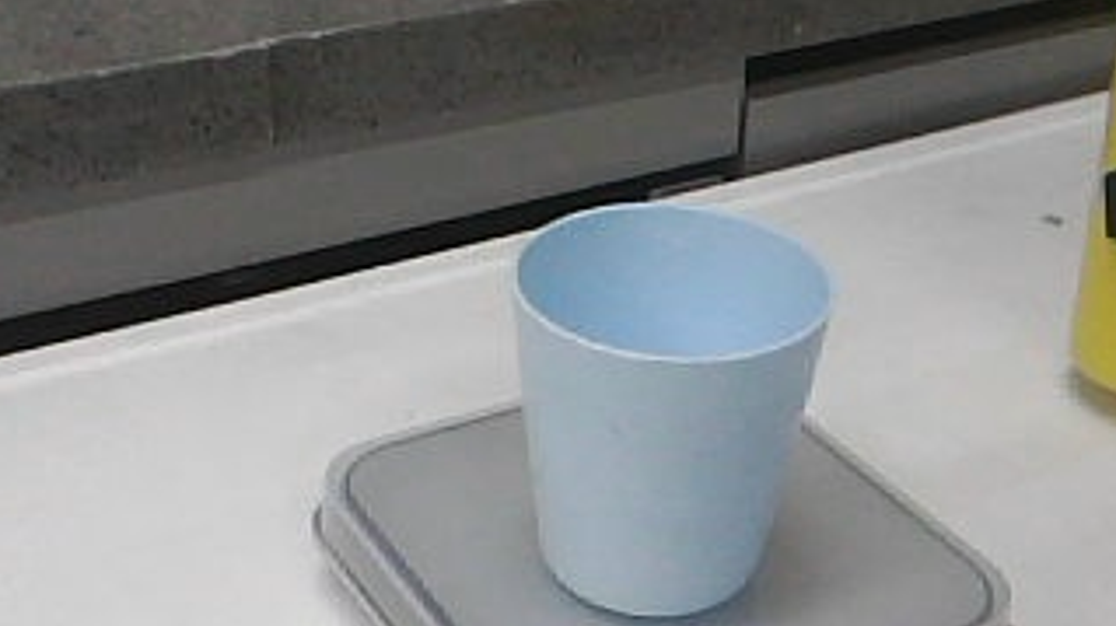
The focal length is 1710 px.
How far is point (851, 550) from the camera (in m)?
0.457
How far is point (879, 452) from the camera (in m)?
0.561
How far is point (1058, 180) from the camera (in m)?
0.751
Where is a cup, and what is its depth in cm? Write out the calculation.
Position in the image: (666, 316)
Edge pixels: (595, 602), (693, 209)
Span in pixels = √((693 − 595)² + (602 − 209)²) = 405 px
Physical span ≈ 10.2 cm
Depth = focal length × physical span ÷ span in pixels = 1710 × 10.2 ÷ 405 = 43.1 cm
